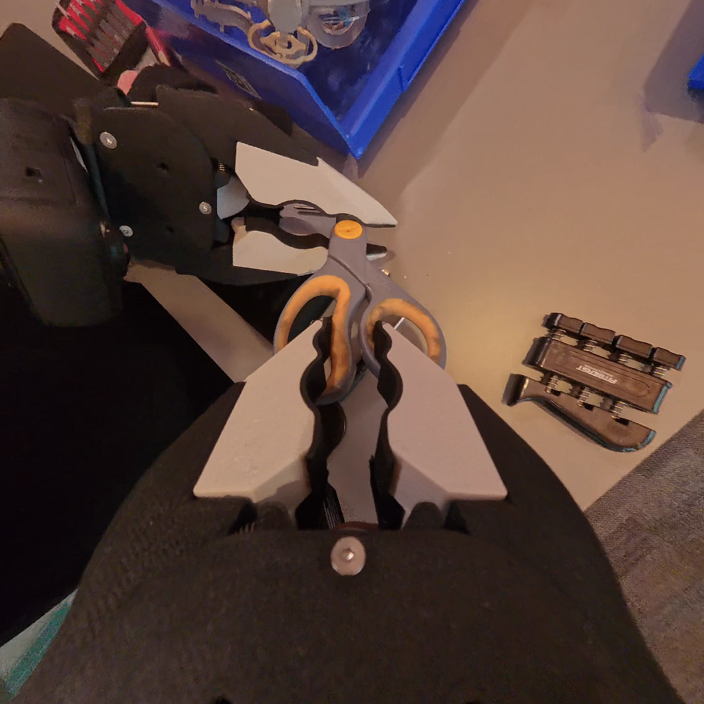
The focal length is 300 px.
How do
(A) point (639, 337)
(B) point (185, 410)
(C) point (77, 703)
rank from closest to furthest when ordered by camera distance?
(C) point (77, 703)
(A) point (639, 337)
(B) point (185, 410)

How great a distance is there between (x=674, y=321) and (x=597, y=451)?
4.17 inches

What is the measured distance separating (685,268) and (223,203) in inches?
12.12

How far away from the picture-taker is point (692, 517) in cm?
94.2

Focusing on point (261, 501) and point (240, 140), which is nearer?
point (261, 501)

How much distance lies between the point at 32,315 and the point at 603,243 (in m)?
0.447

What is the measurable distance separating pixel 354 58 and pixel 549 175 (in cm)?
20.7

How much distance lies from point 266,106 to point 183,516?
0.343m

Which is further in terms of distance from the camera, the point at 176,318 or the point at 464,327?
the point at 176,318

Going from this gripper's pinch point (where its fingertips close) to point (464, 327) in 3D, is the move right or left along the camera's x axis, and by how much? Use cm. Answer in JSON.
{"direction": "right", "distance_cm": 9.4}

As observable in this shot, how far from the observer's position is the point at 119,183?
5.56 inches

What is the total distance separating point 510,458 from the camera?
71mm

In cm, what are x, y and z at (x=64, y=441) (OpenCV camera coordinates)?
(-22.2, 6.9, 22.8)

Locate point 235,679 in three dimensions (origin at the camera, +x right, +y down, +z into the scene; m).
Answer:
(-0.015, 0.042, 0.038)

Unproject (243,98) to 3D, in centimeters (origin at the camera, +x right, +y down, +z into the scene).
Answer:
(-11.8, -27.4, 31.9)

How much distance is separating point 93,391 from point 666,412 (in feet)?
1.464

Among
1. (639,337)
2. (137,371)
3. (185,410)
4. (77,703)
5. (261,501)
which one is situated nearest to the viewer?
(77,703)

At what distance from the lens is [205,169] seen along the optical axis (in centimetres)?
14.4

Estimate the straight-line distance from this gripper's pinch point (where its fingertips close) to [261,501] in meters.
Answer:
0.103

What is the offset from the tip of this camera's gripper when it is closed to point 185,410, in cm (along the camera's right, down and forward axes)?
(-18.2, 7.9, 17.0)

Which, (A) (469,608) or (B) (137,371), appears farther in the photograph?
(B) (137,371)

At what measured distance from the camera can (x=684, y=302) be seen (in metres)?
0.205

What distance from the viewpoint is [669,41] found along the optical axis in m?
0.208

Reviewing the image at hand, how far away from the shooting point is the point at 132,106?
13.7 centimetres

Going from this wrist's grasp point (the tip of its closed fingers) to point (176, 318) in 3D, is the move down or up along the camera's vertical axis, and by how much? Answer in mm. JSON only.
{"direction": "up", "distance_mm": 24}

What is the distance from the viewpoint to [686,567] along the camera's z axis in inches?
37.17

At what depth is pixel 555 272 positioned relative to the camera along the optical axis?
0.228 metres
